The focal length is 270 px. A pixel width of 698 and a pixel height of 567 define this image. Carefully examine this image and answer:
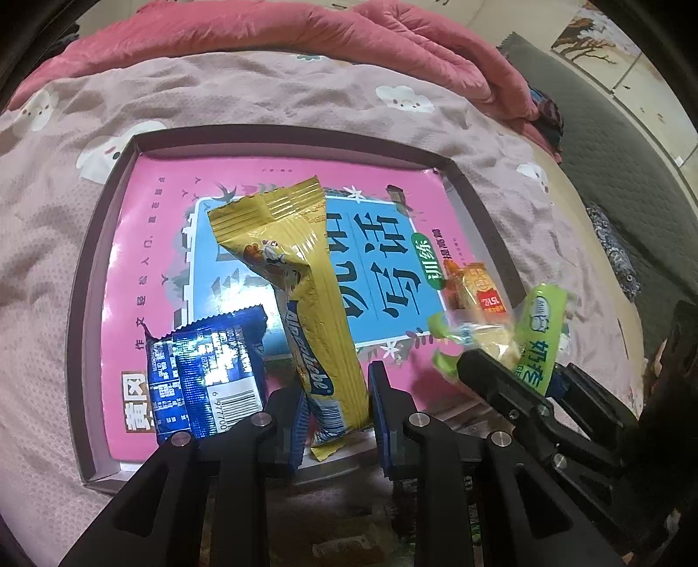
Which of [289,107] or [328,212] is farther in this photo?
[289,107]

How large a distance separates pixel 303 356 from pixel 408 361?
0.301ft

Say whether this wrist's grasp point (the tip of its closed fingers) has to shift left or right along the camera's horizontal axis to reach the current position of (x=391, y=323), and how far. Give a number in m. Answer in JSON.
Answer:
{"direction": "right", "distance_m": 0.031}

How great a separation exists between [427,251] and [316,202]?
0.144 meters

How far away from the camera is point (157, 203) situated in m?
0.144

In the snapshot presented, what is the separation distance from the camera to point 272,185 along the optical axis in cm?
18.3

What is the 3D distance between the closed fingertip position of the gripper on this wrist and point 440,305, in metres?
0.095

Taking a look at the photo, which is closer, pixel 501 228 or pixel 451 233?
pixel 451 233

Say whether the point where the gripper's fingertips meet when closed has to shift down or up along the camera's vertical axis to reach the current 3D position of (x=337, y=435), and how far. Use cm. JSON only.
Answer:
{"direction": "down", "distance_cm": 2.0}

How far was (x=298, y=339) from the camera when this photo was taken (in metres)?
0.085

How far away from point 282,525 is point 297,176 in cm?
23.1

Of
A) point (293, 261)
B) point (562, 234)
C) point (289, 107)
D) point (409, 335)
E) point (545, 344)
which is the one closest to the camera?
point (293, 261)

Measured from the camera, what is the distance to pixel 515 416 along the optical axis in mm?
90

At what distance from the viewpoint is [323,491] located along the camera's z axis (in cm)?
11.3

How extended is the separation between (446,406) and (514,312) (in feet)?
0.349

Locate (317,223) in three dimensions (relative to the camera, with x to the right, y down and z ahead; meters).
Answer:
(-0.008, -0.023, 0.080)

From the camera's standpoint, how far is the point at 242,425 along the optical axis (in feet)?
0.241

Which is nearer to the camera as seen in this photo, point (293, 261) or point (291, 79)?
point (293, 261)

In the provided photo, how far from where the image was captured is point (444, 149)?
0.268 metres

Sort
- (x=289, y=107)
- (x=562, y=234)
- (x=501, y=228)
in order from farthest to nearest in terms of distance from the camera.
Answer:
(x=562, y=234) > (x=501, y=228) > (x=289, y=107)

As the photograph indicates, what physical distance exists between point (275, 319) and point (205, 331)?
4.4cm

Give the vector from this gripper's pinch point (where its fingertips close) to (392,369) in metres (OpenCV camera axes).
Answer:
(0.029, 0.007, 0.023)

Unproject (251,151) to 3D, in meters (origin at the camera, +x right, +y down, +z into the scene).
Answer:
(-0.074, -0.118, 0.184)

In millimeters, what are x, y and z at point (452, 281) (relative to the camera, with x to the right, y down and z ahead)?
(82, -13, 190)

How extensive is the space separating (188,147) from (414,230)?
19.6cm

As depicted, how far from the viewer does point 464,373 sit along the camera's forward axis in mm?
117

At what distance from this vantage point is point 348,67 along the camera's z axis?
12.06 inches
